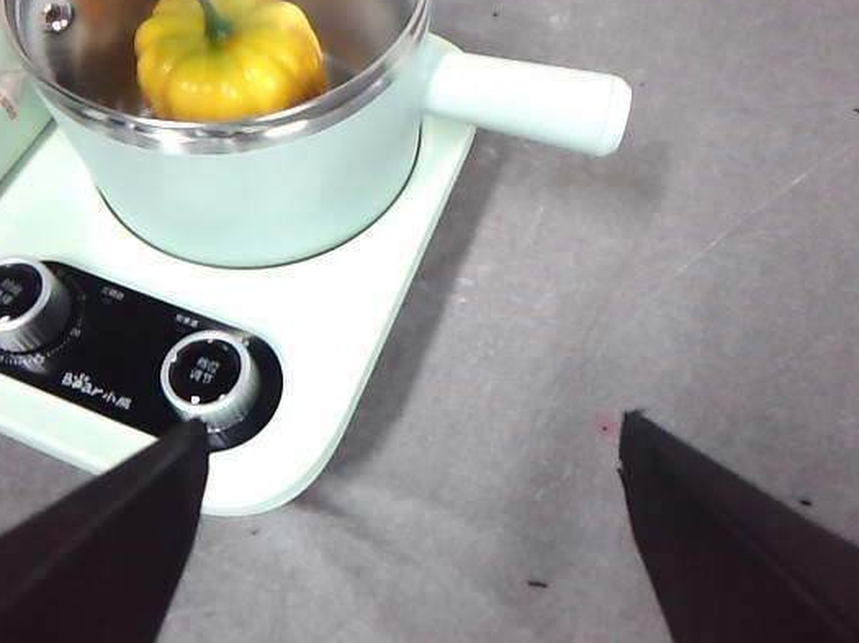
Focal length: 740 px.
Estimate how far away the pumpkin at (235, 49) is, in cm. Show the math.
Real size ≈ 7.8 cm
Endpoints: (136, 60), (318, 41)
Apparent size = sqrt((318 - 136)^2 + (60 - 41)^2) = 183 px
Distance = focal length * real size / apparent size = 740 * 7.8 / 183 = 31.5 cm
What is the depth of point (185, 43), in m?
0.312
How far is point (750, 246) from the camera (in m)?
0.394
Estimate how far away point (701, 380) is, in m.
0.356
